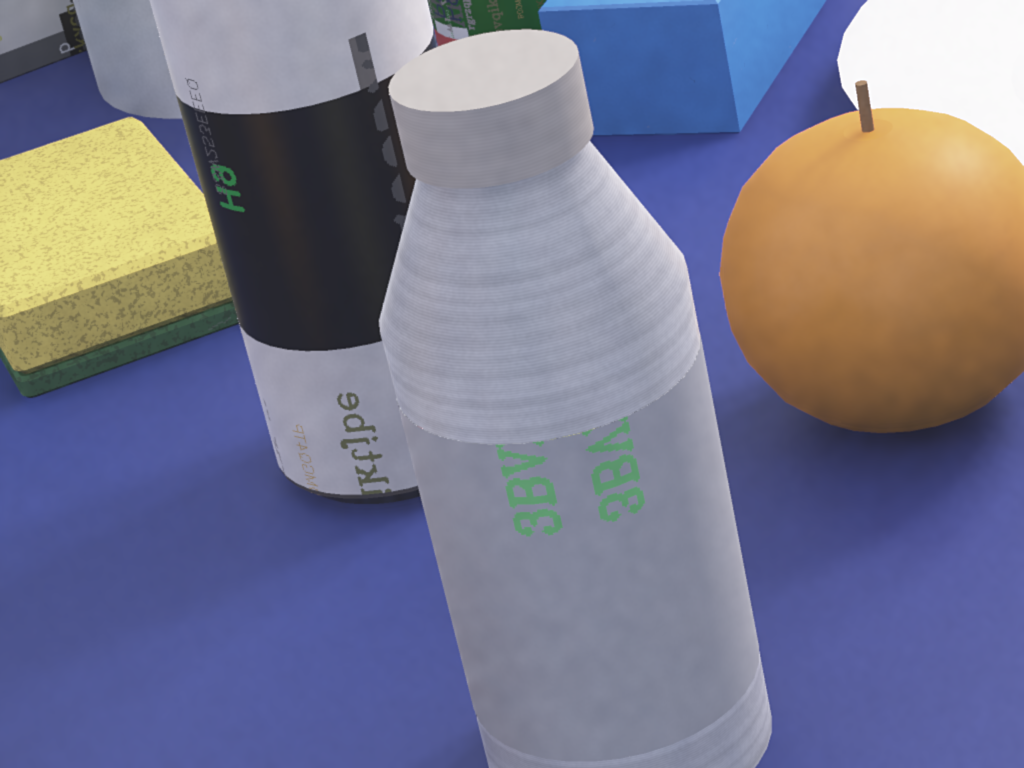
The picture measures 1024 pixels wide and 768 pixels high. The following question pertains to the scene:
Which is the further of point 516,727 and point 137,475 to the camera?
point 137,475

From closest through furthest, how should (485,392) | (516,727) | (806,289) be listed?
1. (485,392)
2. (516,727)
3. (806,289)

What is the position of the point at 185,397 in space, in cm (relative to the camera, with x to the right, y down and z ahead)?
(-7.5, 0.3, 64.3)

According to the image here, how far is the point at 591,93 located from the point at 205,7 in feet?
0.672

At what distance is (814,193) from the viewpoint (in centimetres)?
53.8

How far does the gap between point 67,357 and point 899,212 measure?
0.722 ft

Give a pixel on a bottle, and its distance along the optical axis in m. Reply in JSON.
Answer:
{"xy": [563, 428], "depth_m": 0.435}

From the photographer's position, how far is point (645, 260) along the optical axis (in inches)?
17.24

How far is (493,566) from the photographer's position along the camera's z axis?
0.452m

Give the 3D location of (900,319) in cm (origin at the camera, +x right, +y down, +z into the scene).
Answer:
(7.4, -1.2, 53.1)

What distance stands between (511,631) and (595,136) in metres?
0.288

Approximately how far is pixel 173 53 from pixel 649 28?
0.189m

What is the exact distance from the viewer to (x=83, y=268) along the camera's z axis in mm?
657

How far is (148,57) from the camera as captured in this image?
78.7cm

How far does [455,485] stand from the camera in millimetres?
447

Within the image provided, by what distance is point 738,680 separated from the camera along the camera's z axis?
1.548 feet

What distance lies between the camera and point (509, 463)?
0.439 metres

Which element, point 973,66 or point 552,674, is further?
point 973,66
